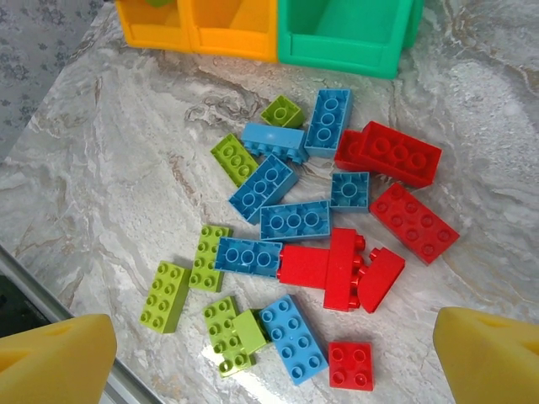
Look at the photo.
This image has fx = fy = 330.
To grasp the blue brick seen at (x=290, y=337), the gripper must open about 3.1 cm.
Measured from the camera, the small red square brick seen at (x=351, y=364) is 24.4 cm away.
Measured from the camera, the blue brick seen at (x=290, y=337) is 26.5 cm away.
